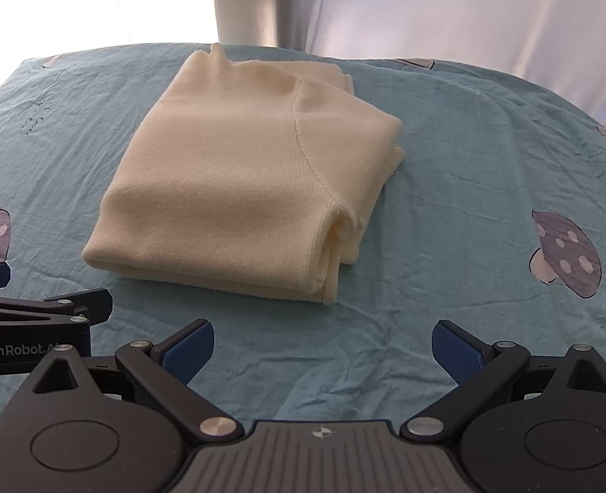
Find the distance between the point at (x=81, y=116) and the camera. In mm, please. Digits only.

371

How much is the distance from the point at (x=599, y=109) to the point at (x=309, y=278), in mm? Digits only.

631

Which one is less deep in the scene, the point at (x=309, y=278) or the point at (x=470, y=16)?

point at (x=309, y=278)

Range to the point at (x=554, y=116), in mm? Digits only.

360

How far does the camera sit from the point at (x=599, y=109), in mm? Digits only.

426

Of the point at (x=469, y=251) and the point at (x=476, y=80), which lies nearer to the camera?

point at (x=469, y=251)

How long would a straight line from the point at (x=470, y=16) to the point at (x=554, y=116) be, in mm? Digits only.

194

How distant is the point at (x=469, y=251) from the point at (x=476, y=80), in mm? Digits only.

300

